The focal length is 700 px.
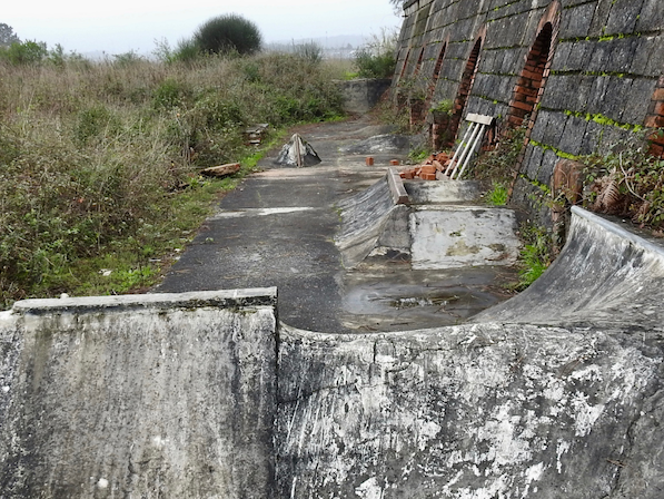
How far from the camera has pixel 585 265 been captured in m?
4.42

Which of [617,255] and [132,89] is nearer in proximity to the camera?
[617,255]

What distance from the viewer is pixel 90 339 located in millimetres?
2999

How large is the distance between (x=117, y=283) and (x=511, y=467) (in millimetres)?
4289

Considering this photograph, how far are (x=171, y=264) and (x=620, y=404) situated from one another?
4.94 meters

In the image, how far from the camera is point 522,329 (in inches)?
118

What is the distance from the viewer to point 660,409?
2691mm

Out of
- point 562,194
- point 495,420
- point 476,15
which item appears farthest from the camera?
point 476,15

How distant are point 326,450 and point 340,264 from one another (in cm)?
384

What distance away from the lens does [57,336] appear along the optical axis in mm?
2997

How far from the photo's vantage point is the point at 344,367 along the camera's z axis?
301 cm

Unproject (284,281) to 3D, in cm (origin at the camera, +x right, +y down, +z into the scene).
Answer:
(-42, 29, 623)

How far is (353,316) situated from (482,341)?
2.27 meters

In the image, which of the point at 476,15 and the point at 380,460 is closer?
the point at 380,460

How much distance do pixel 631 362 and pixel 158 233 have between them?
6006 millimetres

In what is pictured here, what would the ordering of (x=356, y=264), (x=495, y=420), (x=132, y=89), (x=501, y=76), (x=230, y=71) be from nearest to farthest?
(x=495, y=420) → (x=356, y=264) → (x=501, y=76) → (x=132, y=89) → (x=230, y=71)

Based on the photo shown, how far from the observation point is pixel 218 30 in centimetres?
3322

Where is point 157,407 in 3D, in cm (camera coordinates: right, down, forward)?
(-73, 66, 293)

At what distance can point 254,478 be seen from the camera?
113 inches

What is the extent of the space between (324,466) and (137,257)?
4.56m

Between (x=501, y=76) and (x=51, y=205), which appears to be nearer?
(x=51, y=205)

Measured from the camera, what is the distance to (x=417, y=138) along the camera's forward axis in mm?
13932

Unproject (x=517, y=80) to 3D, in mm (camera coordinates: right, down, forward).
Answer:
(2300, -2073, 8583)
